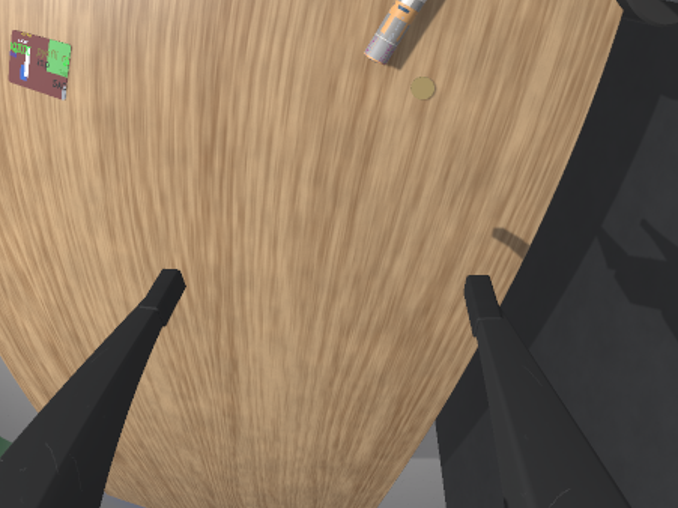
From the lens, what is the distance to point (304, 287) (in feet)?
1.347

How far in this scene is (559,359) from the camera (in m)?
0.761

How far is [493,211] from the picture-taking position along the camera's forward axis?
344 mm

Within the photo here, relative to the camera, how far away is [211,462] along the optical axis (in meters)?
0.705

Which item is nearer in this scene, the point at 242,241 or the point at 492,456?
the point at 242,241

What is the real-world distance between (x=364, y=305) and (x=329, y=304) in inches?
1.42

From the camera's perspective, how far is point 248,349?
477 mm

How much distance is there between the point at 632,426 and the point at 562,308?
1.087 feet

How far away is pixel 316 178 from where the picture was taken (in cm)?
33.7

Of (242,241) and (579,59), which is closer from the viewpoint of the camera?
(579,59)

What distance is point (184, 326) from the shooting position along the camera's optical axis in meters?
0.463

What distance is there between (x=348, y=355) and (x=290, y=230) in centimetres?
18.1

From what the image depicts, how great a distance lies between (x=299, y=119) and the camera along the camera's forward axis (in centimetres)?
30.7

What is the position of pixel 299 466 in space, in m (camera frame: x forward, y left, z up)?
(0.678, 0.081, -0.392)

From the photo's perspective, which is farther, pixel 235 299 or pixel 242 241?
pixel 235 299

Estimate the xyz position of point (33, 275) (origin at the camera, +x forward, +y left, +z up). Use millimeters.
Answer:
(442, 415, -37)

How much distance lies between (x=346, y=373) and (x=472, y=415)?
858 mm
